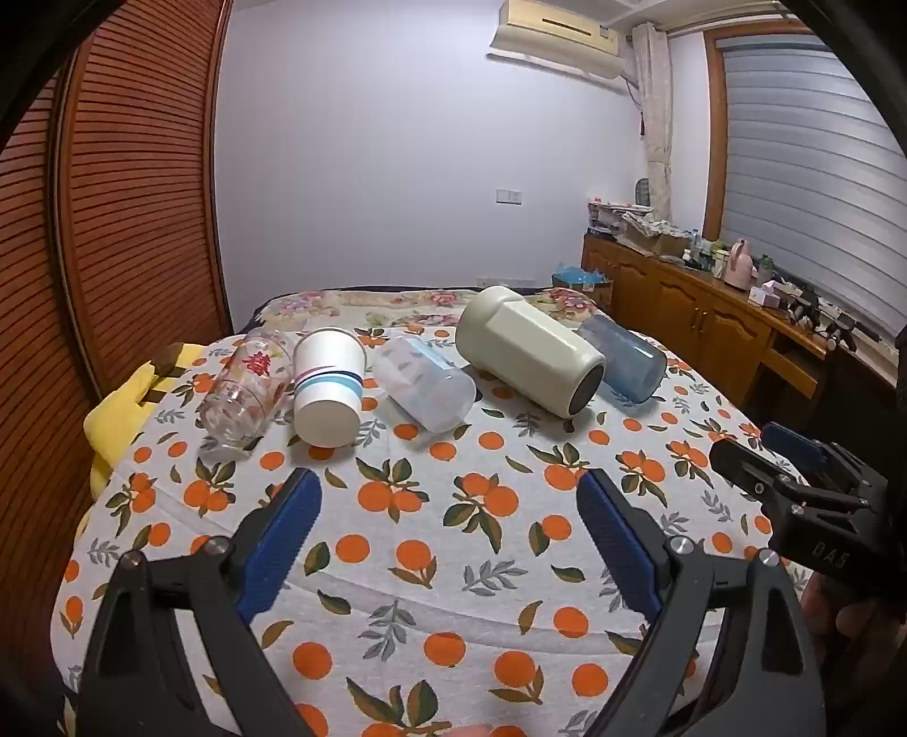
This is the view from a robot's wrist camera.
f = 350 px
[request] To reach where the orange-print cloth at [453, 566] sits, must the wooden cabinet at [708, 317] move closer to the camera or farther from the camera?
[reply] Closer.
[request] Given the blue translucent cup at [629, 362], is the frosted plastic cup at [424, 382] left or right of it in the image?
[reply] Left.
[request] The blue translucent cup at [629, 362] is where the orange-print cloth at [453, 566] has to end up. Which way does it move, left or right?
[reply] Right.
[request] In the wrist camera image, which vertical direction is the frosted plastic cup at [424, 382] from the orange-print cloth at [453, 566]? Reply with down or up.
[reply] Up.
